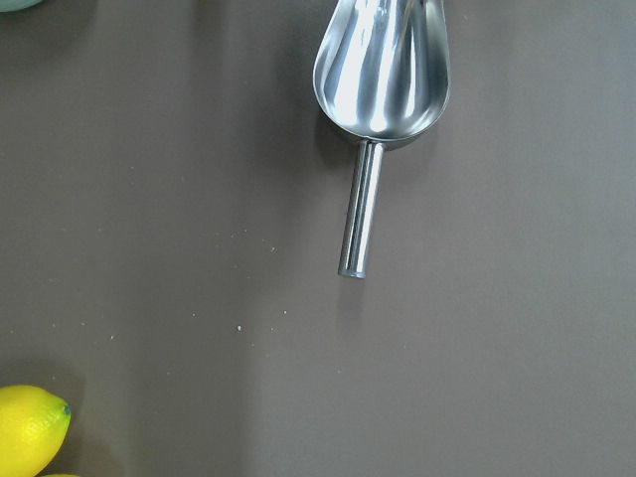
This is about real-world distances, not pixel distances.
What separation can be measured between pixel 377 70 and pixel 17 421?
1.151ft

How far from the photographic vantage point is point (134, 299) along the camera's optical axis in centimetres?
35.6

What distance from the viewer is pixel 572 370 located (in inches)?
14.22

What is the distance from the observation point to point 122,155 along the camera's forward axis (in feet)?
1.186

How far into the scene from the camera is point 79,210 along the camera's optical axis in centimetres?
35.9

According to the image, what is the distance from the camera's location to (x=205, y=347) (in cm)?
35.6

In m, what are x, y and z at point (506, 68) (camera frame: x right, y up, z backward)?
(0.151, 0.137, -0.371)

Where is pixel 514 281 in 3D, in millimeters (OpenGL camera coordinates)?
(154, -35, -363)

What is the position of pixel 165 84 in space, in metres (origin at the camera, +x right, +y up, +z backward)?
(-0.122, 0.121, -0.365)

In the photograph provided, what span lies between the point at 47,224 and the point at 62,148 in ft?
0.198

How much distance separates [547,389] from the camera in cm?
36.0

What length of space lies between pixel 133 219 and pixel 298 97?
6.35 inches

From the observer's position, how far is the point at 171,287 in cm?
35.7

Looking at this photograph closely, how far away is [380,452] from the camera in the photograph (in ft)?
1.164

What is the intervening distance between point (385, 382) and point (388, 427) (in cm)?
3.5

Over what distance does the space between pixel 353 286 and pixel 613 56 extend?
284 mm

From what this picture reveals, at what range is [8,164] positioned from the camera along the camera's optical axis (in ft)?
1.178

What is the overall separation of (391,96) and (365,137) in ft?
0.179
